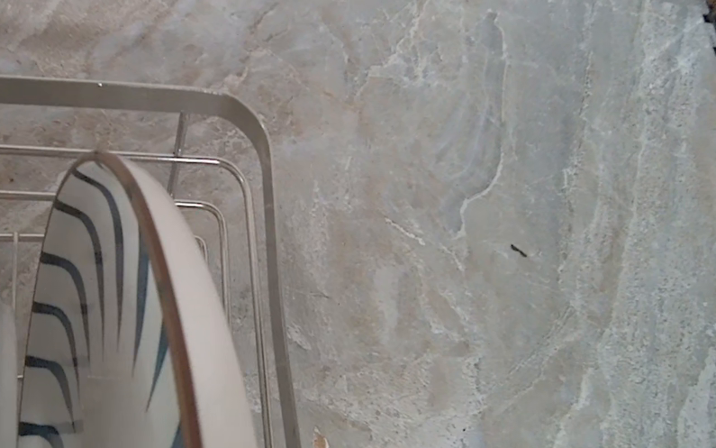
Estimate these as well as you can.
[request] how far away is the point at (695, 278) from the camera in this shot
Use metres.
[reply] ~0.441 m.
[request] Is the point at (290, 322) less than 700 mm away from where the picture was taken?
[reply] Yes.
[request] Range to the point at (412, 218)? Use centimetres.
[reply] ~37.4 cm.
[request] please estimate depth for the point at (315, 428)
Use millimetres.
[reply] ~305 mm.
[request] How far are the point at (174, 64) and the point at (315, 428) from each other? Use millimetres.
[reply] ~209 mm.
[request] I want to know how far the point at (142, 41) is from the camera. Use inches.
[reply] ~13.6 in.
